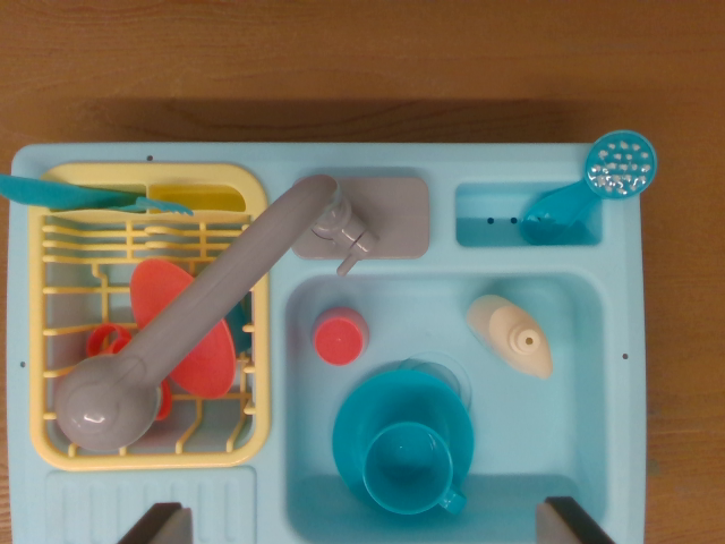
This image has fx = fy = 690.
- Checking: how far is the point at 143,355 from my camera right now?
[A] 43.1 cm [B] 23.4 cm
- B
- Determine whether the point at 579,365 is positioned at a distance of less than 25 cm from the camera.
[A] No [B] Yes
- A
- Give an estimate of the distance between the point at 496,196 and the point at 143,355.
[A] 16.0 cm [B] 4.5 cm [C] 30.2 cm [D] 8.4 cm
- C
